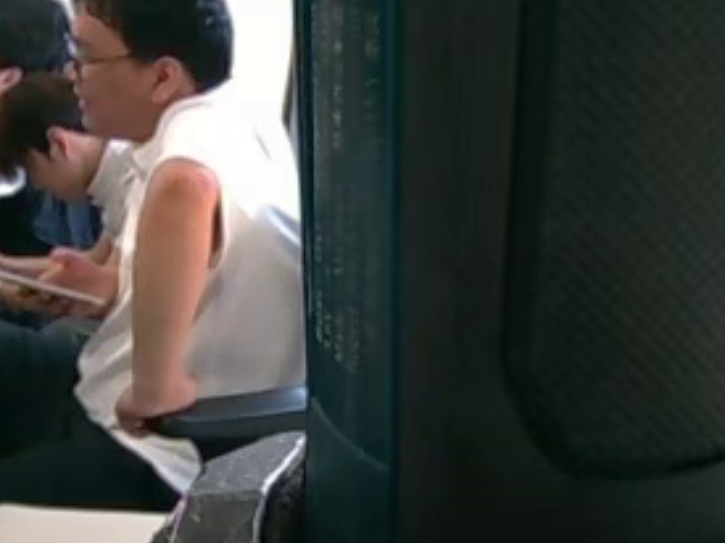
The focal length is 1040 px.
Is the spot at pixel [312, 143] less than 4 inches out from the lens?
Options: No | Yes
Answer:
Yes
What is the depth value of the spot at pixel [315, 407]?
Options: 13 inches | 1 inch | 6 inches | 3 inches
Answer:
3 inches
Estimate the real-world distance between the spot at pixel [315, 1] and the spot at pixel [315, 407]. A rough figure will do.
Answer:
1 inch
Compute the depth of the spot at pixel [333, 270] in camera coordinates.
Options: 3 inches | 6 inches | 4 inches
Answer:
3 inches
